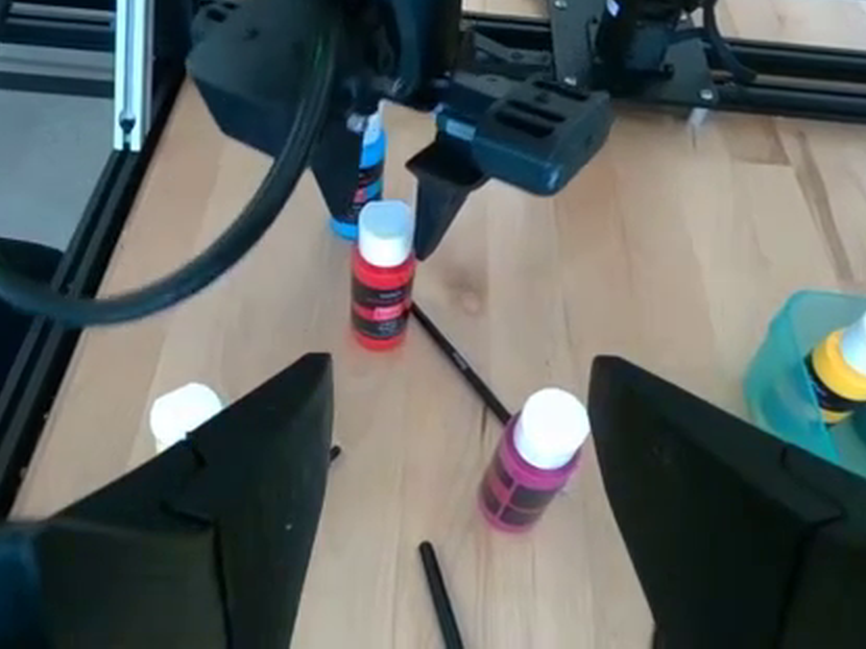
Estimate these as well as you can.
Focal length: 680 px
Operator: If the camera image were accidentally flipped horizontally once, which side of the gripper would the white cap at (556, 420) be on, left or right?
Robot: Left.
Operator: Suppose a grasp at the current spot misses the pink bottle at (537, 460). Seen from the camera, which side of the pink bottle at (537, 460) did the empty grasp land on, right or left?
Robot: Left.
